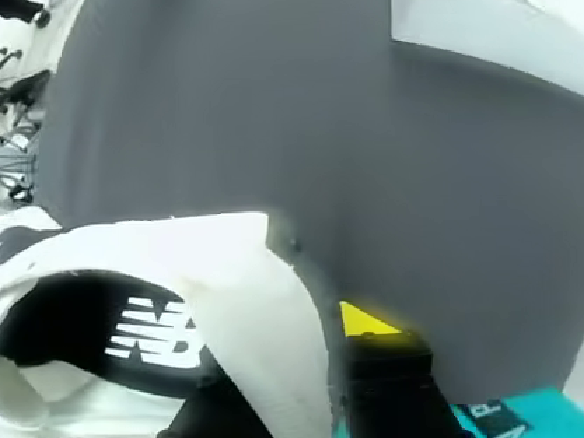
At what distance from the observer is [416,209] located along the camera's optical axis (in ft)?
0.733

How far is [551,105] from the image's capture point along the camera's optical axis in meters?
0.196

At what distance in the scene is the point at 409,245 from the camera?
0.743 feet

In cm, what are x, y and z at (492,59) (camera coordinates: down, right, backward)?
(-14.6, 18.3, -19.7)

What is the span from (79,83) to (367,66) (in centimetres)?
31.7

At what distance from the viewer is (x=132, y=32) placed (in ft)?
0.785

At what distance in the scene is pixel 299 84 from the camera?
225 mm

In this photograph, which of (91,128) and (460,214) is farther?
(91,128)

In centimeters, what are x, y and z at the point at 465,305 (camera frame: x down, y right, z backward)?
(8.2, 15.3, -22.6)

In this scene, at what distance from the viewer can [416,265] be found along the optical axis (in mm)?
227

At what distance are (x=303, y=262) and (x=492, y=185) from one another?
0.581ft

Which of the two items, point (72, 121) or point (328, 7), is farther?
point (72, 121)

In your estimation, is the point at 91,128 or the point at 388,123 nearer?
the point at 388,123

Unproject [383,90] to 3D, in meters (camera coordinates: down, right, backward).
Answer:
(-0.105, 0.073, -0.218)

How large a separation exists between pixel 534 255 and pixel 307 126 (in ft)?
0.812

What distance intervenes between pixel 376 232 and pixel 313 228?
0.050m

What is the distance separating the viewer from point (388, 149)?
0.727ft

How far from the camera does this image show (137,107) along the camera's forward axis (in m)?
0.243

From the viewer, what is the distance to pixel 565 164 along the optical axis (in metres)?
0.200

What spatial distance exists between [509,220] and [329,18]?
244 mm

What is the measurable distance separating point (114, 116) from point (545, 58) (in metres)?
0.414
